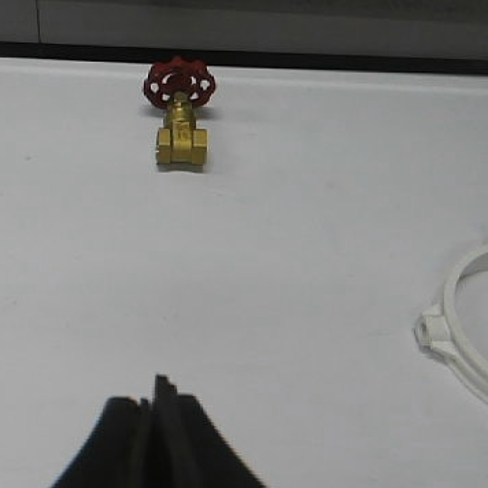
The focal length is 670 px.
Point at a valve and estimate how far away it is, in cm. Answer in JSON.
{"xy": [180, 84], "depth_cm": 48.3}
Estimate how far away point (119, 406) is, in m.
0.12
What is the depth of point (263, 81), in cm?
54.3
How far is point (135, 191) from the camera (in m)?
0.46
